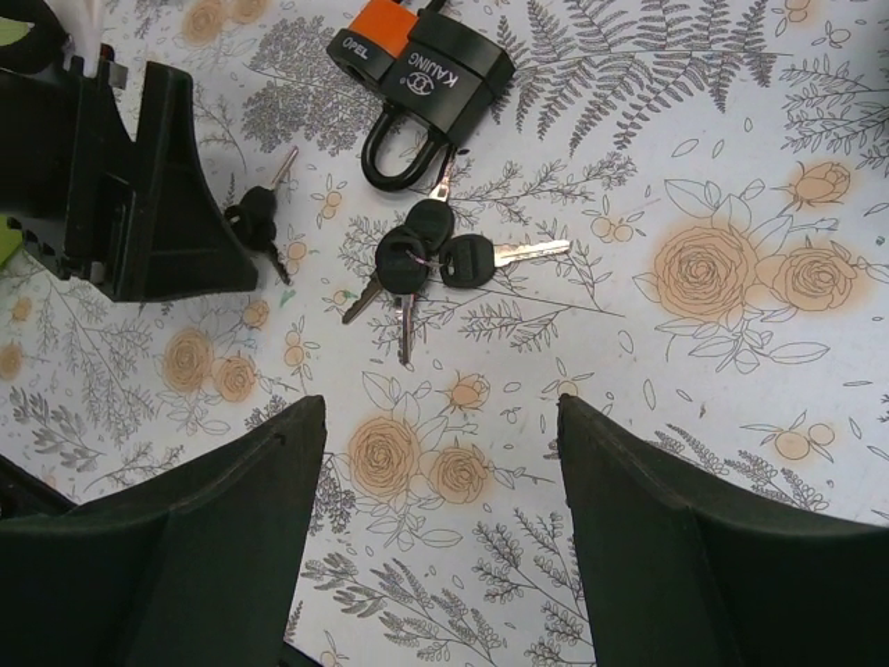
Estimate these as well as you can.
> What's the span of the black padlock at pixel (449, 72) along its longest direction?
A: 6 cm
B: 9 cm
B
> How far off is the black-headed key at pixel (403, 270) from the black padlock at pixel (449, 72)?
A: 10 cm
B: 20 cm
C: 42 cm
A
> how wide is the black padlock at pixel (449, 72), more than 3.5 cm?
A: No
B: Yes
B
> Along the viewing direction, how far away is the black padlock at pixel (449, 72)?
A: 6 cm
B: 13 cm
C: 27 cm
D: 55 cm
C
